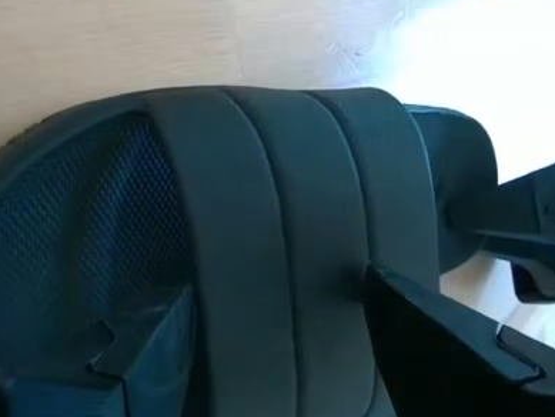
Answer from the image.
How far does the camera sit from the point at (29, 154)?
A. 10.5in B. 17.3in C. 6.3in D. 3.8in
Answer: D
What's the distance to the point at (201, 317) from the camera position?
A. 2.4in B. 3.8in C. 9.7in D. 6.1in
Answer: B
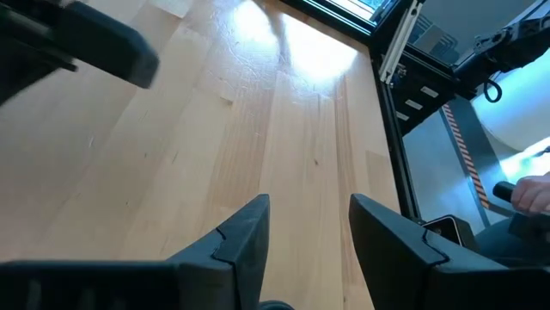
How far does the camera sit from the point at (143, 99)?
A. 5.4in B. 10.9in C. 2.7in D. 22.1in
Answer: B
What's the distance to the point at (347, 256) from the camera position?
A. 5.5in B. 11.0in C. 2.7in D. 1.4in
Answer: B
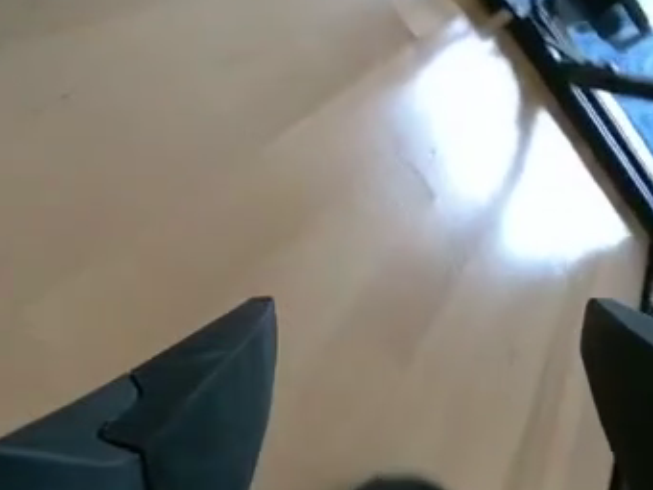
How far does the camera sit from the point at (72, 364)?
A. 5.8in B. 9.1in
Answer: B
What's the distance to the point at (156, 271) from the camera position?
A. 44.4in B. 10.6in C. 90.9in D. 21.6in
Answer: B
